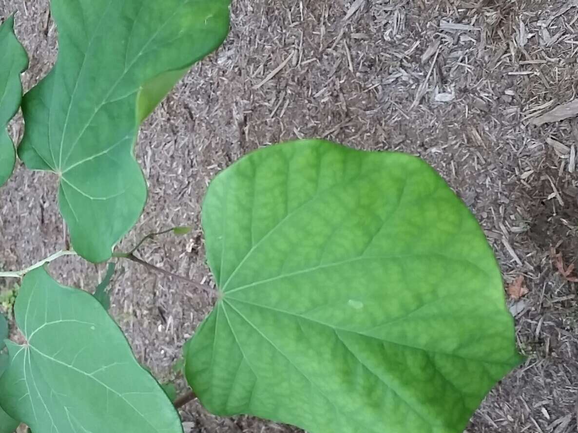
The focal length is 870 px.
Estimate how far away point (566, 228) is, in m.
0.464
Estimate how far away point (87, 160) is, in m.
0.316
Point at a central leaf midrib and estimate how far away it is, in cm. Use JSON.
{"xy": [348, 329], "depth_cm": 29.5}
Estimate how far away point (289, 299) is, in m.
0.303
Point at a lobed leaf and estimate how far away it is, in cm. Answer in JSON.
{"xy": [350, 303], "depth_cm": 29.1}
